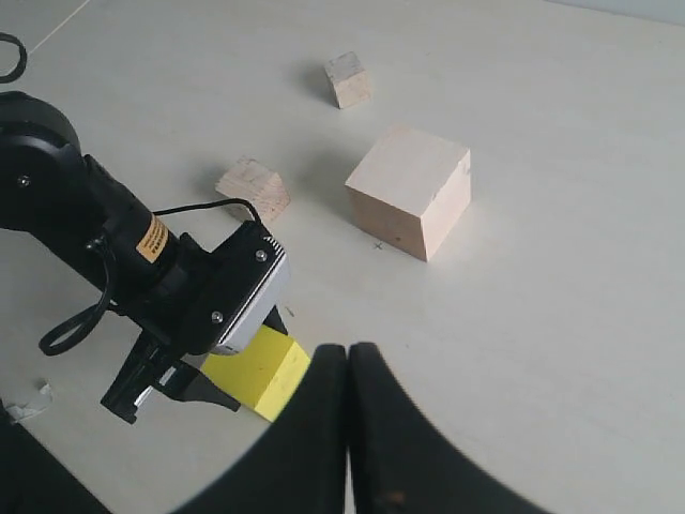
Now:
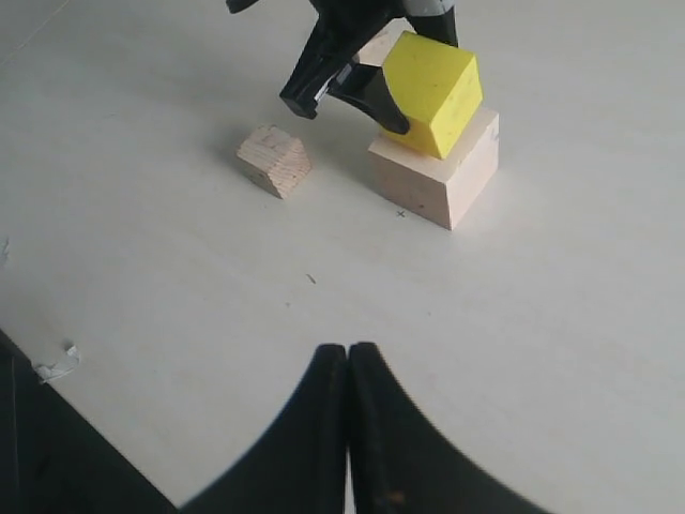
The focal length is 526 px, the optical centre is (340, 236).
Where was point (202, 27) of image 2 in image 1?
[182, 63]
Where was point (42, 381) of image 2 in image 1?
[13, 421]
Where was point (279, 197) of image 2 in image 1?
hidden
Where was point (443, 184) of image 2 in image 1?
[418, 218]
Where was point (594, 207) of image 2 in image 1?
[564, 238]
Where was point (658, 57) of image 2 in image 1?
[621, 94]
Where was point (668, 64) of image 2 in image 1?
[630, 101]
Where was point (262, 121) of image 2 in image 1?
[241, 155]
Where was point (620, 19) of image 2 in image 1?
[584, 59]
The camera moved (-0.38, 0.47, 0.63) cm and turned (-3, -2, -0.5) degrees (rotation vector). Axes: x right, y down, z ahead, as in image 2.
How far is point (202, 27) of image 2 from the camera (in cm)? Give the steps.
Match in image 1: (182, 63)
Lens distortion: small
With the camera's turn undone = (182, 63) rotated by (3, 2, 0.5) degrees = (201, 32)
Parallax in y = 32 - 27 = 5 px, too small to triangulate
Depth by eye ≈ 72.2 cm
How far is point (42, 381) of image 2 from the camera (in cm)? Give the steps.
Match in image 1: (13, 421)
Lens distortion: small
With the camera's turn undone = (13, 421) rotated by (3, 2, 0.5) degrees = (42, 385)
Parallax in y = 385 - 381 = 4 px, too small to triangulate
Depth by eye ≈ 51.3 cm
